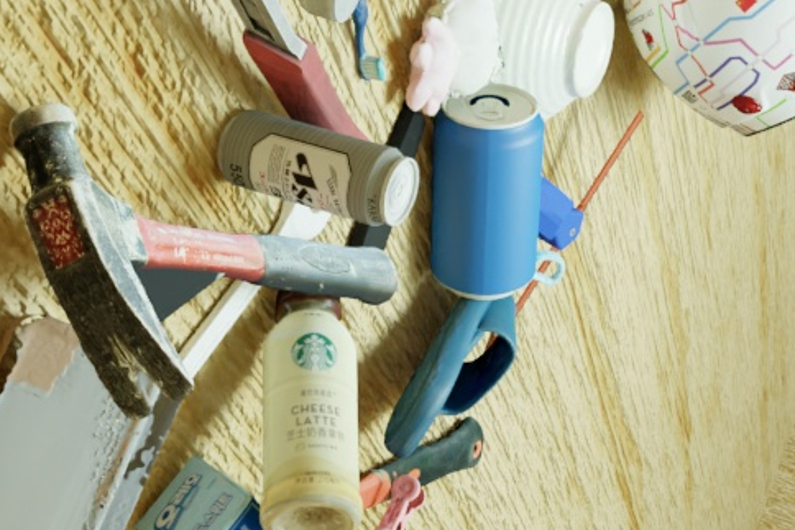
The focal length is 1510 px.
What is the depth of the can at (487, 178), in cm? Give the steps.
Edge pixels: (491, 84), (480, 298)
Physical size ~ 15.6 cm
Size in the image = sqrt((491 - 480)**2 + (298 - 84)**2) = 214 px
Distance from the camera = focal length * physical size / size in the image = 1510 * 15.6 / 214 = 110.1 cm
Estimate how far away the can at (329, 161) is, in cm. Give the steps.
Edge pixels: (217, 142), (416, 196)
Physical size ~ 11.3 cm
Size in the image = sqrt((416 - 217)**2 + (196 - 142)**2) = 206 px
Distance from the camera = focal length * physical size / size in the image = 1510 * 11.3 / 206 = 82.8 cm
